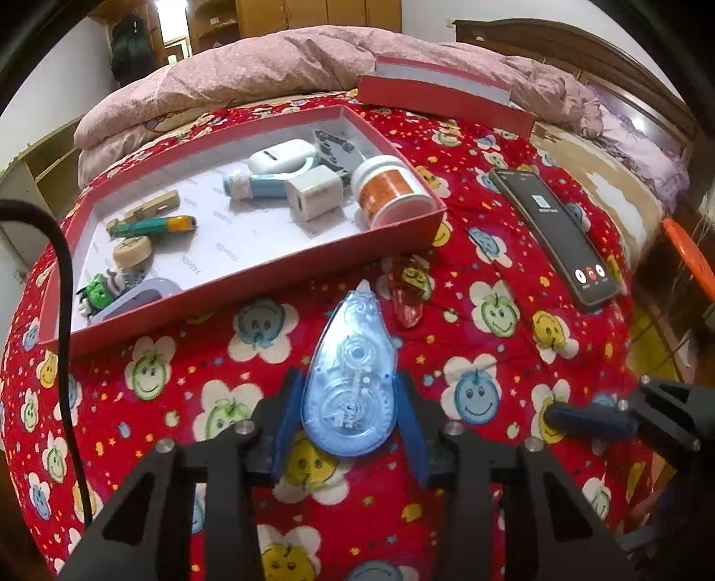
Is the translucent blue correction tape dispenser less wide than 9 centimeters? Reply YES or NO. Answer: YES
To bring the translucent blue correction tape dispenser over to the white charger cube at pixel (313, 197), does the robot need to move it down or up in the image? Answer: Up
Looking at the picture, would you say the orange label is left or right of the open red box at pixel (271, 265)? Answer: Right
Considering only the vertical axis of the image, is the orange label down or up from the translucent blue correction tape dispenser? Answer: Up
